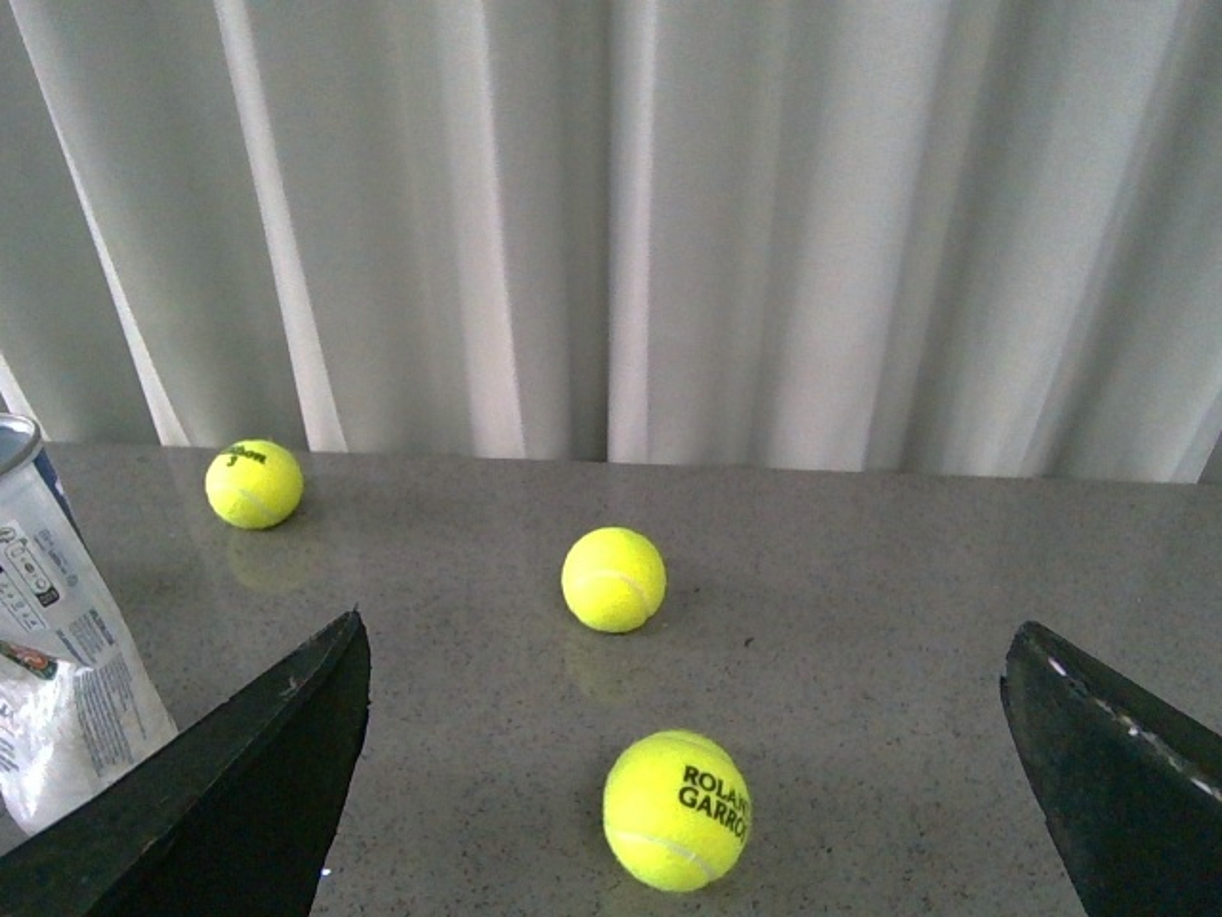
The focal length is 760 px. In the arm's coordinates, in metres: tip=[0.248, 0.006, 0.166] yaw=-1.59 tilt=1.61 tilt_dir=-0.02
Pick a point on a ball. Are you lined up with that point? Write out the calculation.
Ball: pixel (676, 801)
Going straight down, the gripper lands: below the picture
Error right in the picture ≈ 0.014 m
Error up in the picture ≈ 0.147 m
Picture right, in the arm's axes = (cos(yaw), sin(yaw)) = (cos(-1.59), sin(-1.59)) = (-0.019, -1.000)
Picture up, in the arm's axes = (-sin(yaw), cos(yaw)) = (1.000, -0.019)
Move = error right * picture right + error up * picture up = 0.014 * (-0.019, -1.000) + 0.147 * (1.000, -0.019) = (0.147, -0.017) m
Goal = tip + move = (0.248, 0.006) + (0.147, -0.017) = (0.395, -0.011) m
Length of the move = sqrt(0.147^2 + (-0.017)^2) = 0.148 m
Lined up (within 0.02 m)? 0.148 >= 0.02, so no
